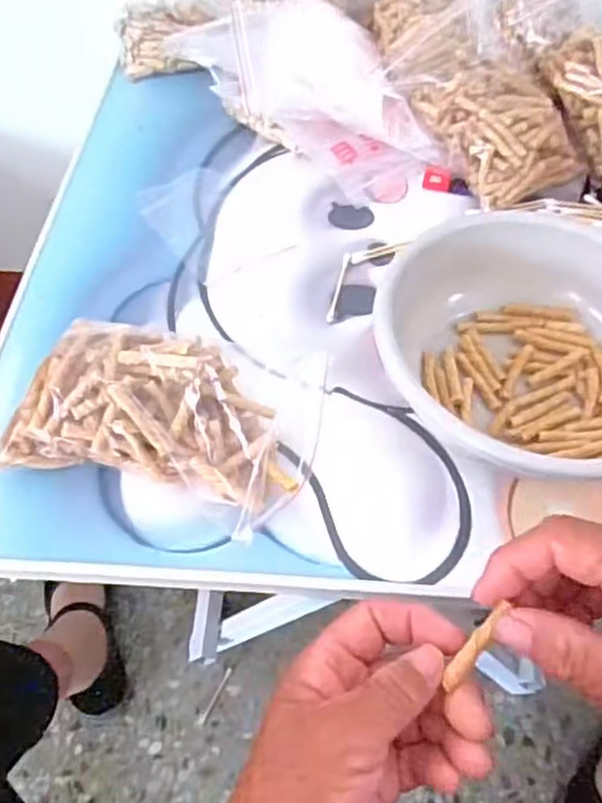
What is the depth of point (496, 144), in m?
0.546
